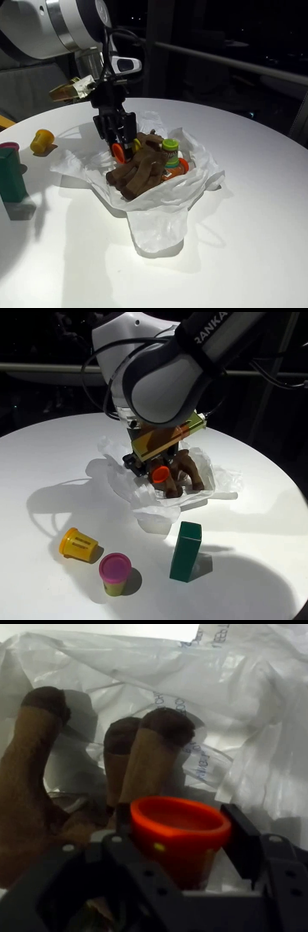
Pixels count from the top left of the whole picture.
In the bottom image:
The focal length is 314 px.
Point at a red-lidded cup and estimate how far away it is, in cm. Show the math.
Position in the image: (178, 838)
Edges: (130, 812), (214, 857)
Apparent span = √((214 − 130)² + (857 − 812)²) = 95 px
Real span ≈ 4.3 cm
Depth = focal length × real span / apparent span = 314 × 4.3 / 95 = 14.2 cm
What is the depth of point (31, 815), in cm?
17.5
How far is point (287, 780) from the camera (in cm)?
17.2
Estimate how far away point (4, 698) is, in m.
0.217
